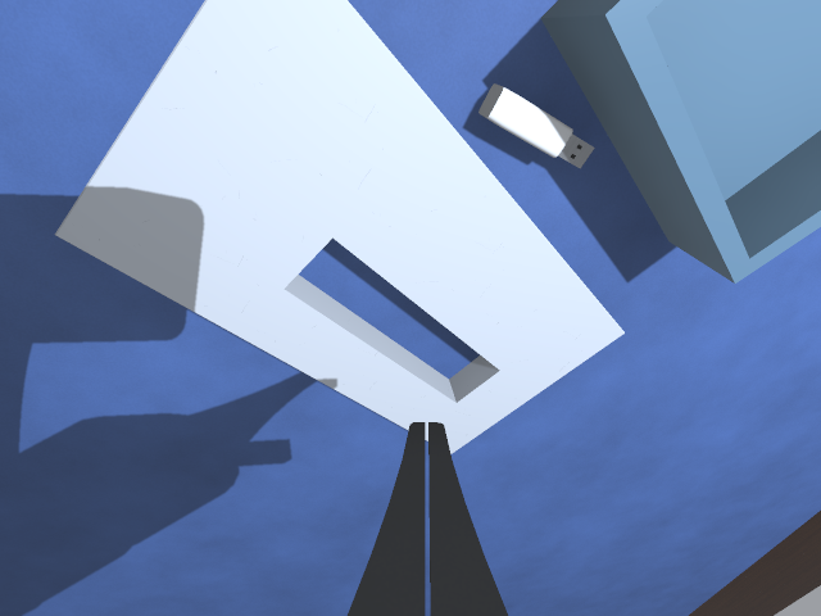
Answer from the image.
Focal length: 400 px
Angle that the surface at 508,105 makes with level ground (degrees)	2 degrees
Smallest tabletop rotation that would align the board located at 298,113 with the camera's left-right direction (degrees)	46 degrees
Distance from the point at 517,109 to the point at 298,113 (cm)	6.8 centimeters
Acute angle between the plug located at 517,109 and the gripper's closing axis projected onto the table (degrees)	29 degrees
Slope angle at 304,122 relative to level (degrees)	0 degrees
